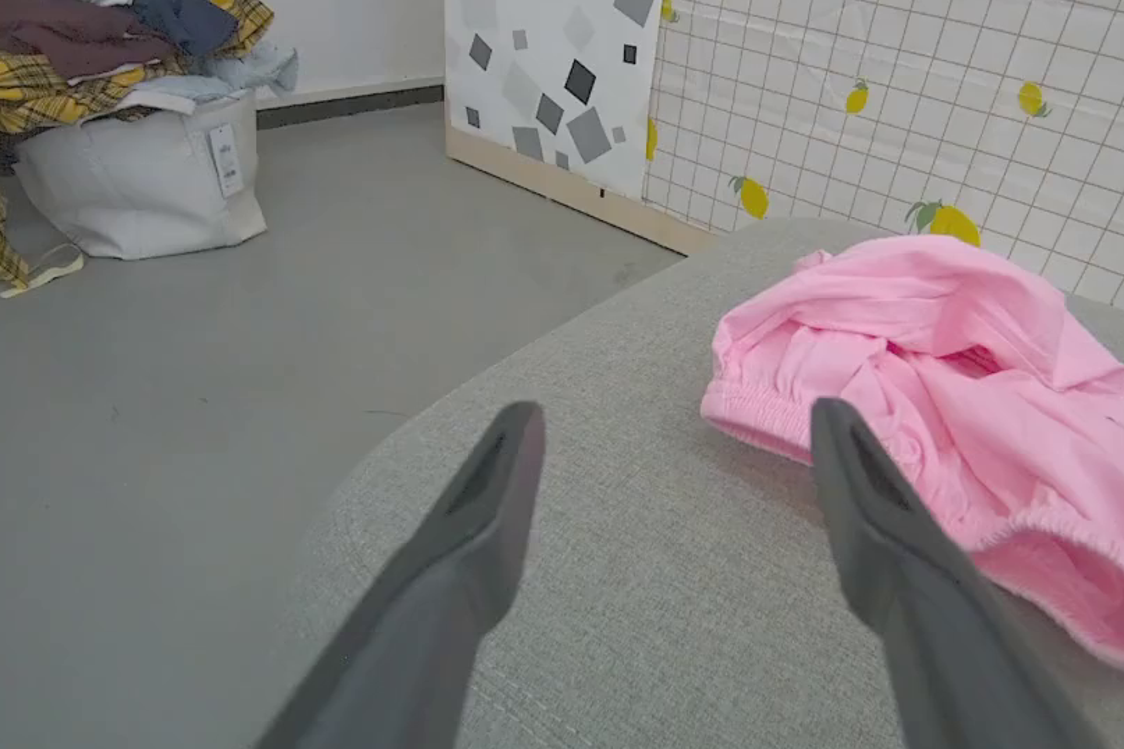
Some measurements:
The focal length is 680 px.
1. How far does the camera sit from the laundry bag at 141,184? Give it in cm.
101.4
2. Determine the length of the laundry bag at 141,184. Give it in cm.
33.7
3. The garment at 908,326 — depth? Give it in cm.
31.3
